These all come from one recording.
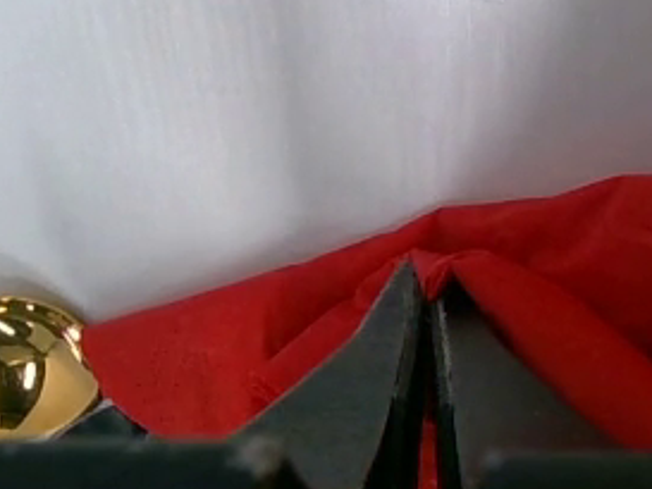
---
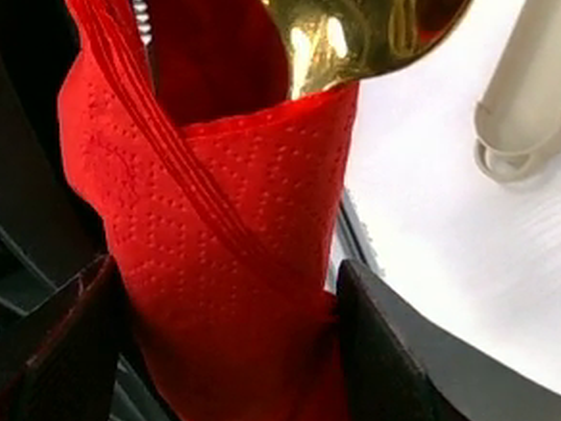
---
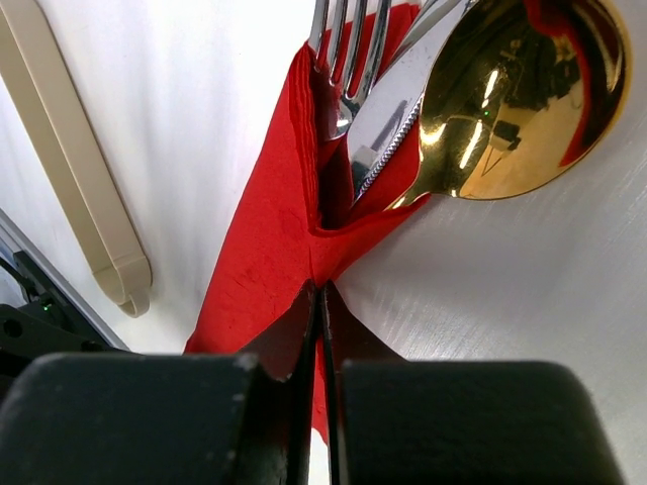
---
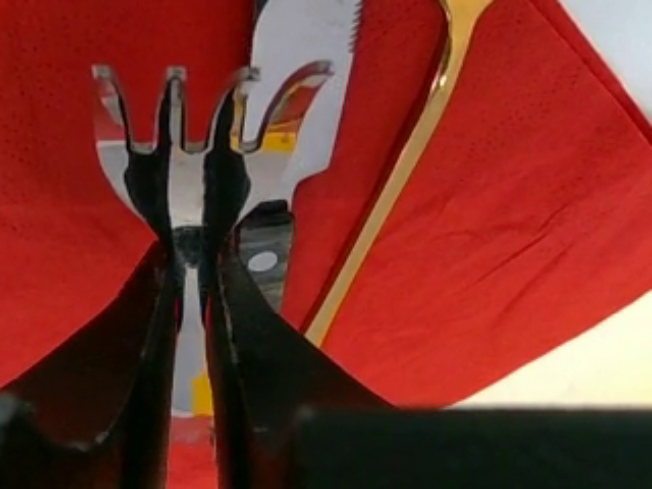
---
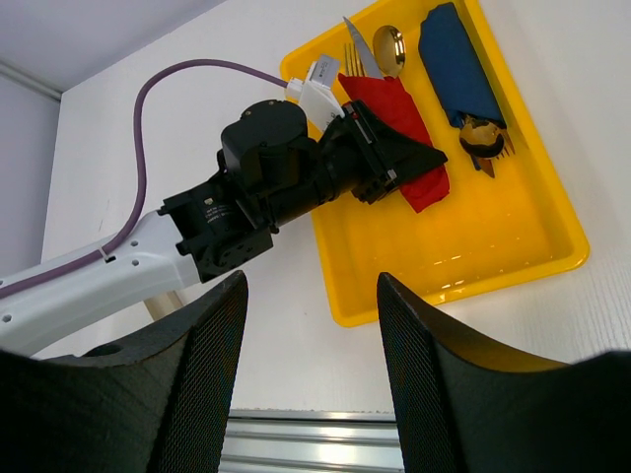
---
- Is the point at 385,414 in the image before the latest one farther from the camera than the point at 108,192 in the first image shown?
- no
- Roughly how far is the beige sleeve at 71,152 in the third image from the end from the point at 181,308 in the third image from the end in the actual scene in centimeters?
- roughly 11.3 cm
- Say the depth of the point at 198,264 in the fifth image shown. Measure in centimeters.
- roughly 33.5 cm
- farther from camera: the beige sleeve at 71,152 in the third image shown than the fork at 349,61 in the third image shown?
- yes
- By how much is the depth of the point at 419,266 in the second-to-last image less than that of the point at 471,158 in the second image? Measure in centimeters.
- 24.5 cm
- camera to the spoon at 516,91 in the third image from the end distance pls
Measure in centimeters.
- roughly 8.1 cm
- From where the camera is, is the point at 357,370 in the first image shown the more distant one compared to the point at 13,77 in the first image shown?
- no
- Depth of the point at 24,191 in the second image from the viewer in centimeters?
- roughly 15.0 cm
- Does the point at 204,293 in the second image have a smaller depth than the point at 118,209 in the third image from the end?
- yes
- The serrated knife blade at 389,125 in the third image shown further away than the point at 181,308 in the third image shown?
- no
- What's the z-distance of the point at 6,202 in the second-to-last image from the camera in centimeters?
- roughly 13.6 cm
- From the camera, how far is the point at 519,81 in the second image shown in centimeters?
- roughly 42.6 cm
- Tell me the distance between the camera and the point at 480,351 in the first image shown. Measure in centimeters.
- roughly 10.7 cm
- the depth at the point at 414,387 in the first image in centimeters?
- roughly 9.7 cm
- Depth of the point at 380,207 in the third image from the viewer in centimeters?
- roughly 11.6 cm
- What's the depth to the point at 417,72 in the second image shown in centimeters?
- roughly 47.7 cm
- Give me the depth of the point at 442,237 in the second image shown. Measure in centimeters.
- roughly 43.6 cm
